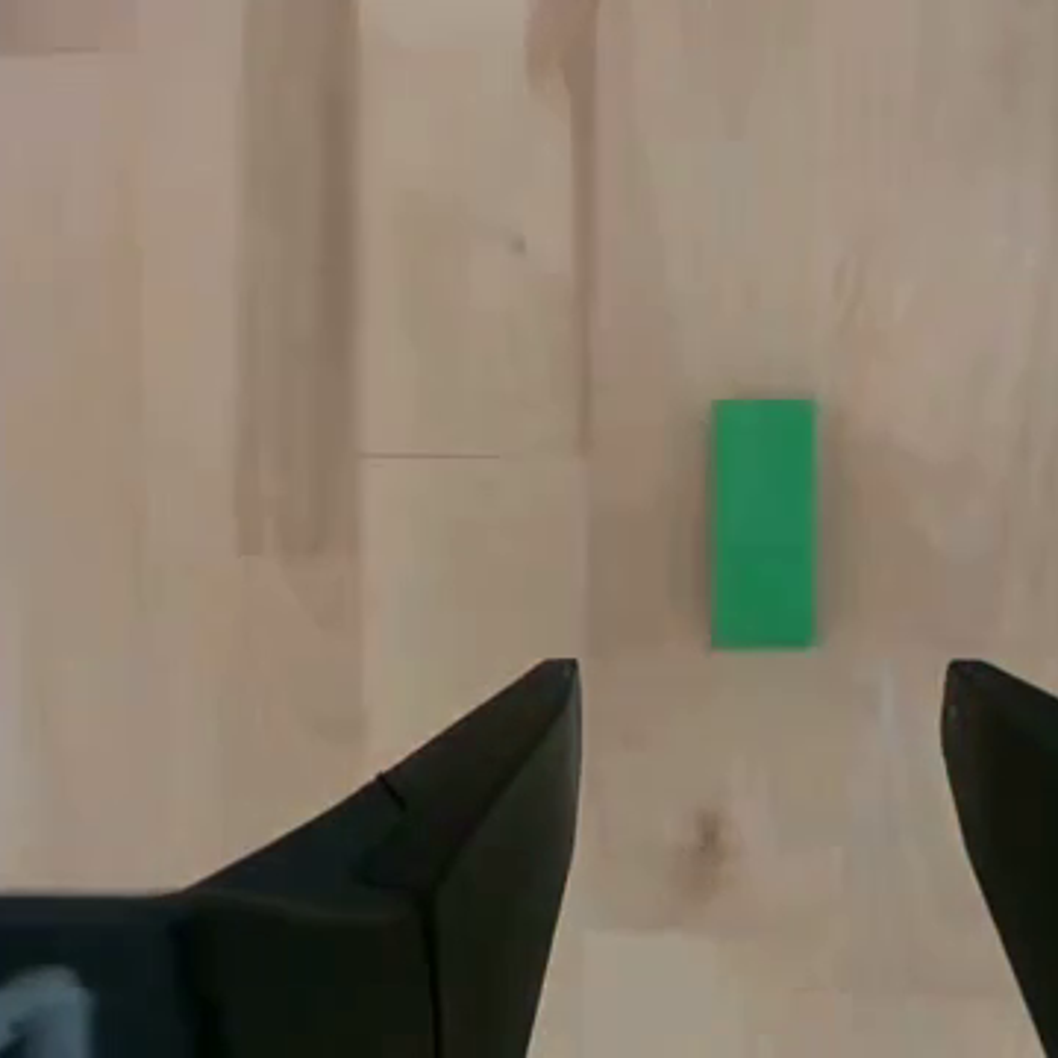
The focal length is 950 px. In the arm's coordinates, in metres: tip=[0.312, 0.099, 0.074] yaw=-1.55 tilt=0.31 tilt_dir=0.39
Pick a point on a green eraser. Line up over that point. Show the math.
Green eraser: pixel (765, 471)
Going straight down, the gripper lands at: (767, 604)
Gap right in the image ≈ -0.001 m
Gap up in the image ≈ 0.027 m
Image right, in the arm's axes = (cos(yaw), sin(yaw)) = (cos(-1.55), sin(-1.55)) = (0.021, -1.000)
Image up, in the arm's axes = (-sin(yaw), cos(yaw)) = (1.000, 0.021)
Move = gap right × image right + gap up × image up = -0.001 × (0.021, -1.000) + 0.027 × (1.000, 0.021) = (0.027, 0.002) m
Target = tip + move = (0.312, 0.099) + (0.027, 0.002) = (0.339, 0.101) m
Distance to move = √(0.027² + 0.002²) = 0.027 m
Lined up to begin with (within 0.02 m)? 0.027 ≥ 0.02, so no
